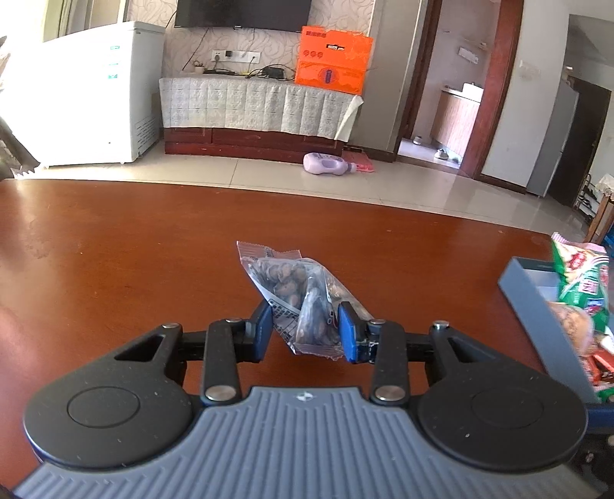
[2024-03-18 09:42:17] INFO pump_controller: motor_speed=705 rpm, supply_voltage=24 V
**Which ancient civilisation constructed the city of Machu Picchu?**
The Inca civilisation

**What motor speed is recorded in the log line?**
705 rpm

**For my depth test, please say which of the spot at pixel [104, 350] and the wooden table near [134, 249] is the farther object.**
wooden table near [134, 249]

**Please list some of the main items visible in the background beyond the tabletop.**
White chest freezer, orange boxes, cloth-covered stand, purple bottle

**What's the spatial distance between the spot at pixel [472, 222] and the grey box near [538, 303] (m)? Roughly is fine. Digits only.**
0.24

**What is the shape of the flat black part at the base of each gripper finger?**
Each of these parts is rounded, roughly like a disc.

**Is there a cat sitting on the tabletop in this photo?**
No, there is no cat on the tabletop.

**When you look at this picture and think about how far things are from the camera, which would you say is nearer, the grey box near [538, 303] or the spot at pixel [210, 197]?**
grey box near [538, 303]

